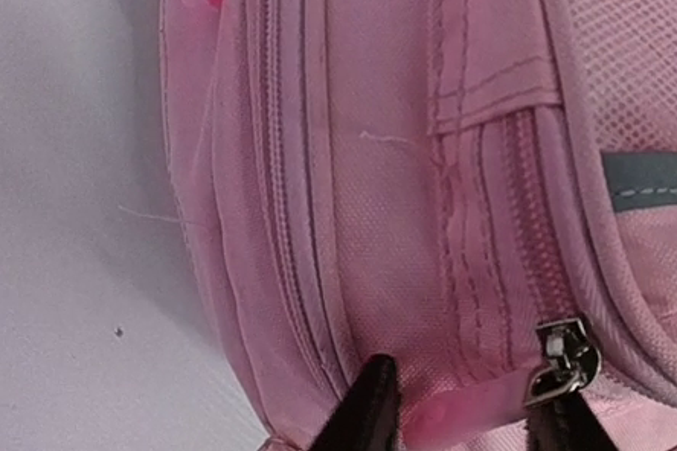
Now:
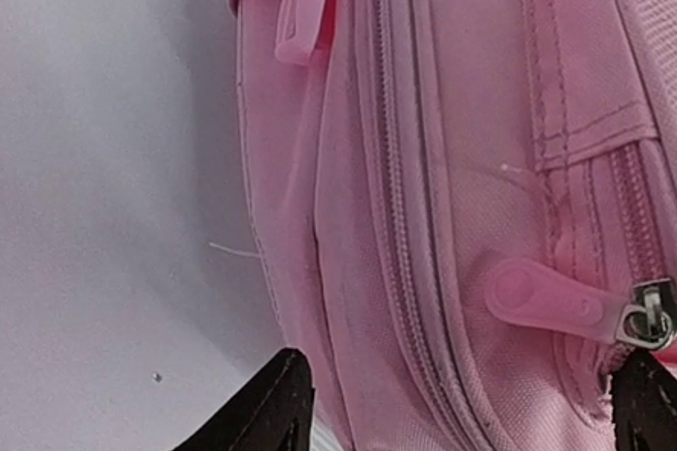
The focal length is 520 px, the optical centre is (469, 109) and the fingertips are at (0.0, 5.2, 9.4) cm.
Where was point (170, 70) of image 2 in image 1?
[107, 19]
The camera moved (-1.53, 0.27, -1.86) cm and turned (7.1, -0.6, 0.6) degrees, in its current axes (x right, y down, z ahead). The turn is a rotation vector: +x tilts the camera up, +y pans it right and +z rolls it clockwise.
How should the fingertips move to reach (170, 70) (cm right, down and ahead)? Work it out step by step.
In image 1: (107, 19)
Lens distortion: too large to triangulate
Estimated depth: about 20.6 cm
Right of the camera: about -13.4 cm
Down from the camera: about -1.7 cm
Offset = (right, down, depth) - fingertips = (-13.4, -1.7, 20.6) - (0.0, 5.2, 9.4) = (-13.4, -6.9, 11.2) cm
Between the fingers? no
